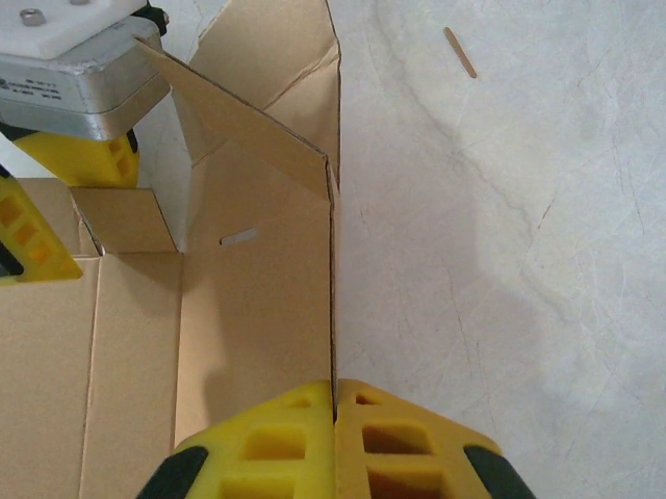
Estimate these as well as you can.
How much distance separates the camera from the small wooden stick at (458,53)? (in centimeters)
26.9
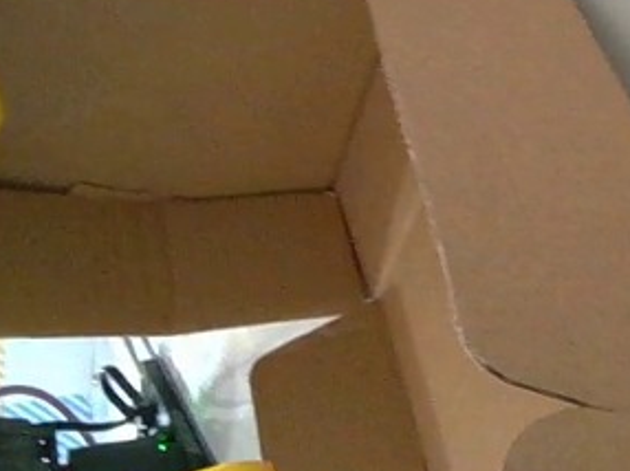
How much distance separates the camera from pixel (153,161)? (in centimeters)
28.9
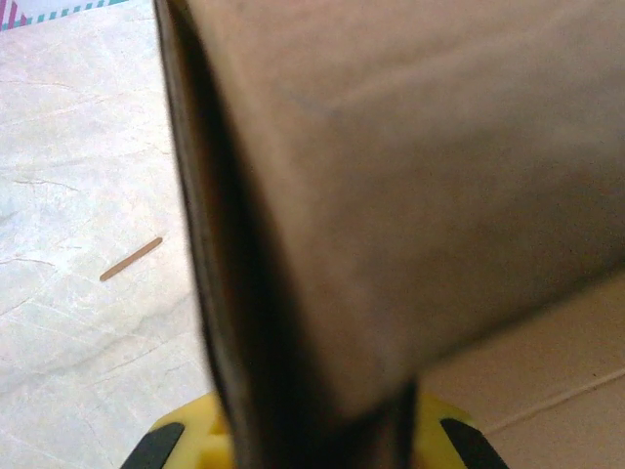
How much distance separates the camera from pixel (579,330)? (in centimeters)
16.6
